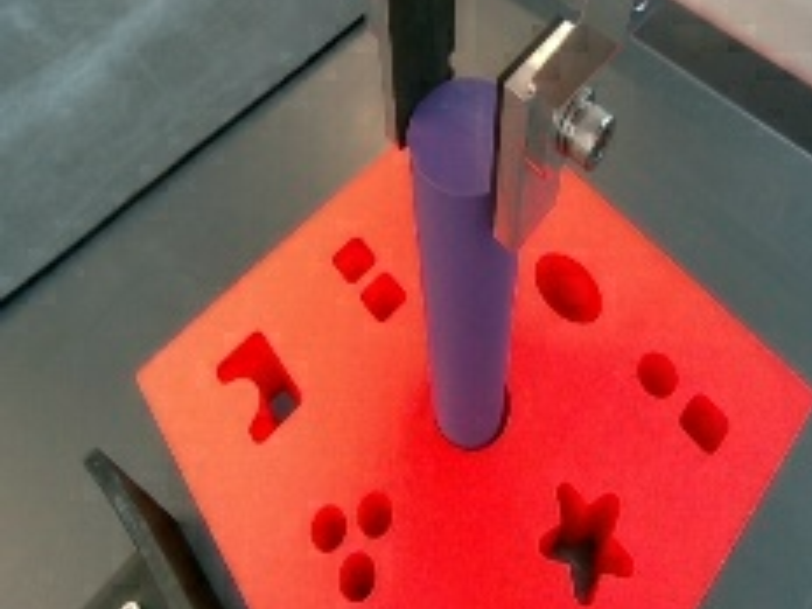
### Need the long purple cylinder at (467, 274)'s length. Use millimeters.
131 mm

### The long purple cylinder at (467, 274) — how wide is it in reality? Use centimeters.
2.8 cm

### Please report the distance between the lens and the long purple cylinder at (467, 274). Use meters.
0.156 m

